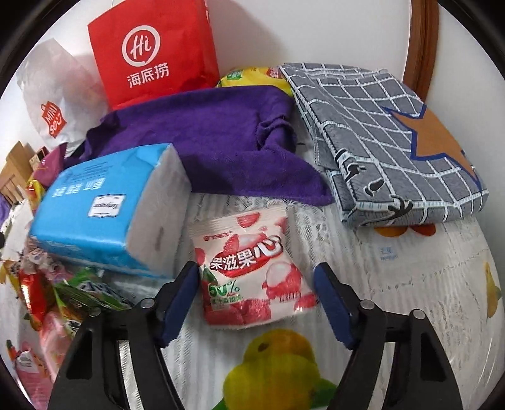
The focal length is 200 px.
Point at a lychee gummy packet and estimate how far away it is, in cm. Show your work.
Position in the image: (249, 267)
Opposite edges: (200, 277), (293, 260)
Span in the image = √((293 − 200)² + (277 − 260)²) = 95 px
Actual span ≈ 5.4 cm
Depth = focal length × actual span ÷ span in the image = 200 × 5.4 ÷ 95 = 11.4 cm
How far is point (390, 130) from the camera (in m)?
0.193
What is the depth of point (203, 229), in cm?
13.0
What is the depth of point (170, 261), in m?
0.117
